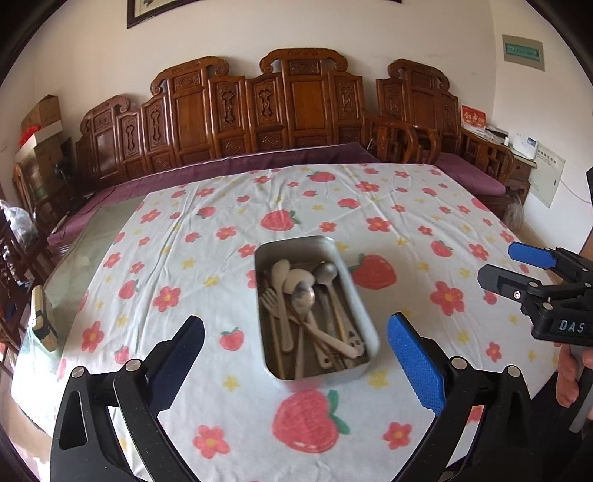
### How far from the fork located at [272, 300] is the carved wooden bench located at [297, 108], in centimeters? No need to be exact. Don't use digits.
One hundred twenty-three centimetres.

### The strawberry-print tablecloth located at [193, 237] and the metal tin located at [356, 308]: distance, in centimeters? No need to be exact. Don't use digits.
Thirty-seven centimetres.

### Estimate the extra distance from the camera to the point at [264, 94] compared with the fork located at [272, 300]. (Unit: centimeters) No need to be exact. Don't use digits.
Seventy-eight centimetres.

